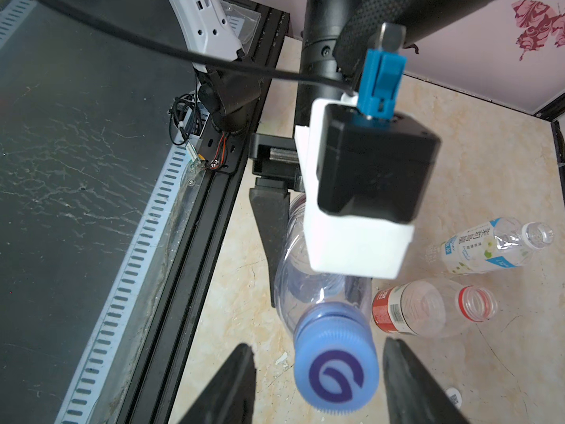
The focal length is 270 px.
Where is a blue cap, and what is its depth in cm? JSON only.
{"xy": [335, 352], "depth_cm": 8.8}
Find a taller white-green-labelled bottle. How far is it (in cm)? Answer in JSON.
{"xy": [499, 245], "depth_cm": 33.6}
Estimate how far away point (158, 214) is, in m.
0.43
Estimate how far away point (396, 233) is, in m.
0.08
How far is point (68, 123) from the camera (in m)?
0.45
